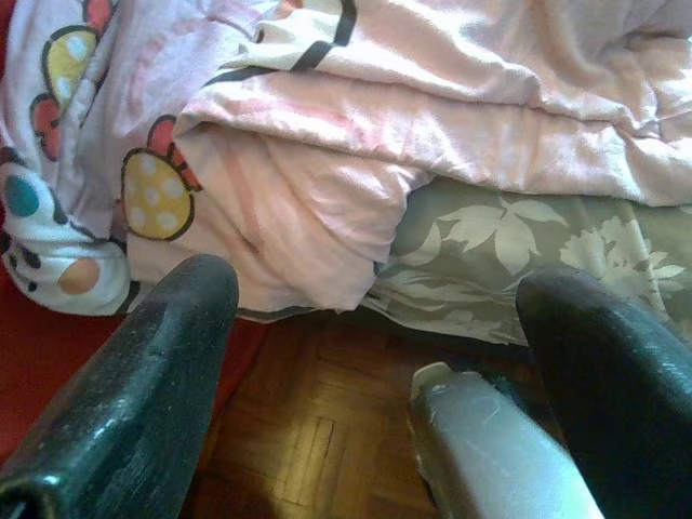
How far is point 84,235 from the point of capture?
334 millimetres

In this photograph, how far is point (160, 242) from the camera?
0.331 meters

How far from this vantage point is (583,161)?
28.6 centimetres

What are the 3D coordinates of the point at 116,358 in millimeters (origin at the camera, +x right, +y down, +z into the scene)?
(-32, 13, 61)

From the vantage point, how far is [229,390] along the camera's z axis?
0.701 metres

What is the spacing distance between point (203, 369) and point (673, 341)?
0.246ft

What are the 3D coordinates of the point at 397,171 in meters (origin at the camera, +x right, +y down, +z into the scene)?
(0.033, -0.058, 0.281)

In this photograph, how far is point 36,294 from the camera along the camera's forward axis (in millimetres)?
335

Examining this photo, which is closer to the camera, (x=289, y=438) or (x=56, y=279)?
(x=56, y=279)

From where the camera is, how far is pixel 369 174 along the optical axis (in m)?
0.281

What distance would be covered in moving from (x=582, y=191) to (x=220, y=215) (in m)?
0.247

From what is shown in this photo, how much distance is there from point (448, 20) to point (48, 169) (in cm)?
29.5

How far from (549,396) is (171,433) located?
7.1 centimetres

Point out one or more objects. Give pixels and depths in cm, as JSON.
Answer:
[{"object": "wooden parquet floor", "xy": [315, 443], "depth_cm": 67.7}]

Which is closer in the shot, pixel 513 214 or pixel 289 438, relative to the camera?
pixel 513 214

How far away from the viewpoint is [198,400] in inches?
2.94

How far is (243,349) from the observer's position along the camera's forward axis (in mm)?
683

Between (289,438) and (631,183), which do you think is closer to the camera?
(631,183)
